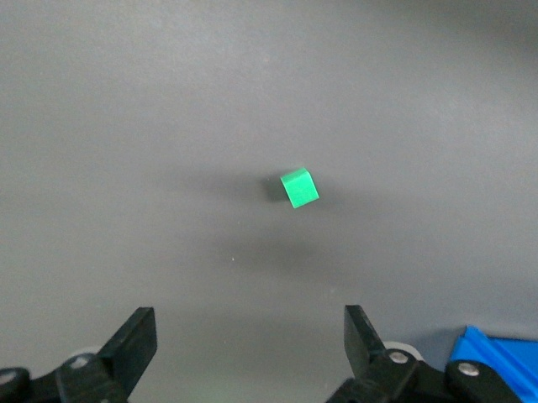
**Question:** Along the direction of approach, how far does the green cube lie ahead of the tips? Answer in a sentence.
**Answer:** The forward offset of the green cube from the gripper's fingertips along the gripper's axis is 9.8 inches.

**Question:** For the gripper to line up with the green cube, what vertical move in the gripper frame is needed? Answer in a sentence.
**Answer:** Seen from the wrist camera, the green cube sits off the gripper axis vertically, at 2.7 inches up.

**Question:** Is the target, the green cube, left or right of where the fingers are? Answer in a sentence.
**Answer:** In this image, the green cube sits on the gripper's right.

